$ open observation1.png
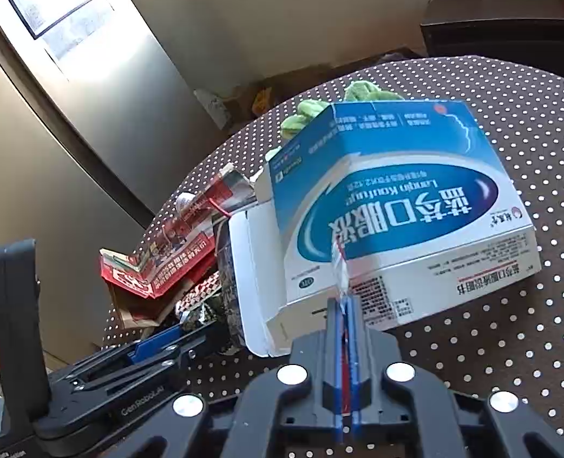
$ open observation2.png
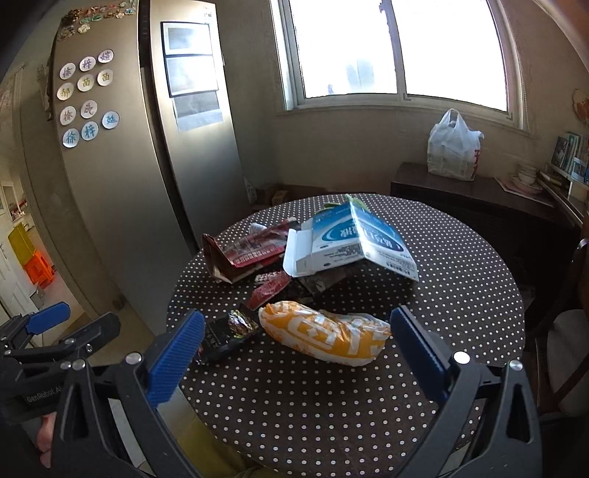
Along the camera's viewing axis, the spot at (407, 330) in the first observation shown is 0.185 meters out.
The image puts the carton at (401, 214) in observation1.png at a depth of 0.141 meters.
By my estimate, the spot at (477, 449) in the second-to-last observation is 0.055 meters from the camera.
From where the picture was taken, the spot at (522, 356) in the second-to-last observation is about 0.136 meters away.
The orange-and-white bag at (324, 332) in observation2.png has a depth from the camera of 0.206 meters.
